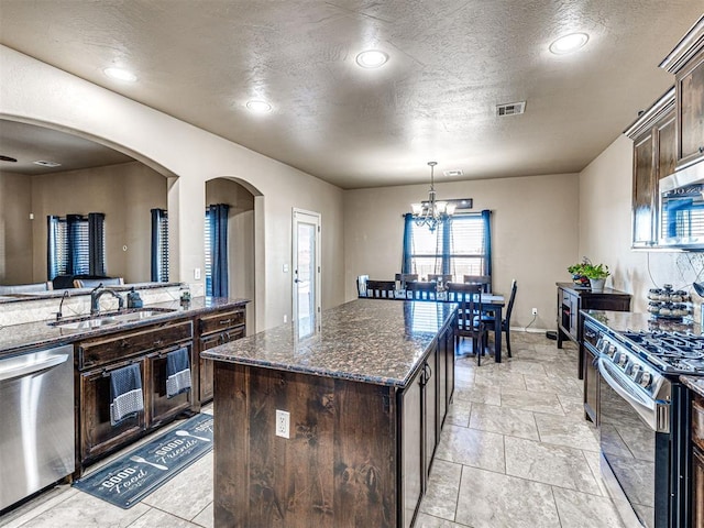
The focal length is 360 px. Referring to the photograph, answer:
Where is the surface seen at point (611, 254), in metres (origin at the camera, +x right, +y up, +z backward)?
(3.29, 0.12, -4.52)

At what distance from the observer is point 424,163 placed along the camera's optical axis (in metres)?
5.39

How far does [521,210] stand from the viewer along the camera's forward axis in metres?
6.33

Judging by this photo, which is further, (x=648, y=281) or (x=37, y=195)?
(x=37, y=195)

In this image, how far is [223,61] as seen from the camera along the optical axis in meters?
2.54

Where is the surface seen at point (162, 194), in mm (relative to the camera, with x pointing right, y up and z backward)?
(-2920, 1075, -5477)

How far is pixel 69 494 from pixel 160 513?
611 millimetres

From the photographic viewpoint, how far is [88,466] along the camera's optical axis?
91.0 inches

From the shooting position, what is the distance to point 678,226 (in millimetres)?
2189

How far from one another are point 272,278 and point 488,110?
344 centimetres

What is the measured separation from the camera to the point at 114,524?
6.05ft

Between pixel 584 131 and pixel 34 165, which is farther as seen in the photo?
pixel 34 165

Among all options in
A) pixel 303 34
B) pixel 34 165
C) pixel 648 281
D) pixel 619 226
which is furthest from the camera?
pixel 34 165

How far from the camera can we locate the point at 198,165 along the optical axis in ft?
12.7

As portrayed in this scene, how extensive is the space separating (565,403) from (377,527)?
269cm

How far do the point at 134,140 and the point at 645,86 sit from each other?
436 cm

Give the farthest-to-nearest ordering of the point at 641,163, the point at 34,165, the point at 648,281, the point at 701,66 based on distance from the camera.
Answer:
the point at 34,165 > the point at 648,281 > the point at 641,163 > the point at 701,66

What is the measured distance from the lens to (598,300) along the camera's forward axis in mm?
3967

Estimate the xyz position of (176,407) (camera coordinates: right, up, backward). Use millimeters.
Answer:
(-1415, -1157, -2869)

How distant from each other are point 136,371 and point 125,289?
1014 mm

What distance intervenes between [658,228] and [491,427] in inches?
74.2

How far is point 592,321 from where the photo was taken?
256cm

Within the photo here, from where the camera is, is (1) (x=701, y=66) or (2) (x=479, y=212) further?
(2) (x=479, y=212)
